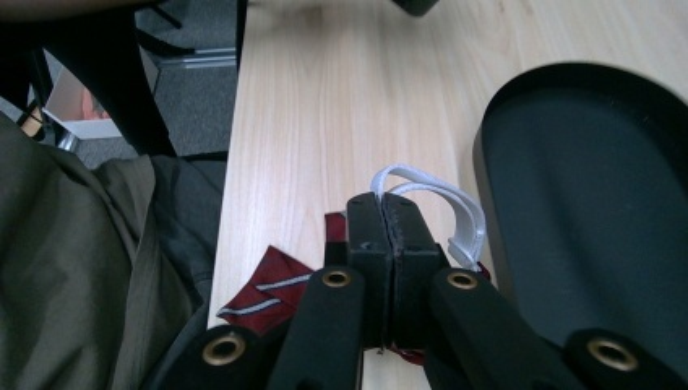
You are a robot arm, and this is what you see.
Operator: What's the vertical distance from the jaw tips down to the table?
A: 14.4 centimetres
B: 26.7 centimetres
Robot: A
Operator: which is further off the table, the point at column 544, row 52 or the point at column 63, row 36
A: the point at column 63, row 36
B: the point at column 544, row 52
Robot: A
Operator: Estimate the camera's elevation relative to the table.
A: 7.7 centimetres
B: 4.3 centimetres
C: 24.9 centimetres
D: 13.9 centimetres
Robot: C
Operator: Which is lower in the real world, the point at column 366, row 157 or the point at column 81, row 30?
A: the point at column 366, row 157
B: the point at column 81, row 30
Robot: A
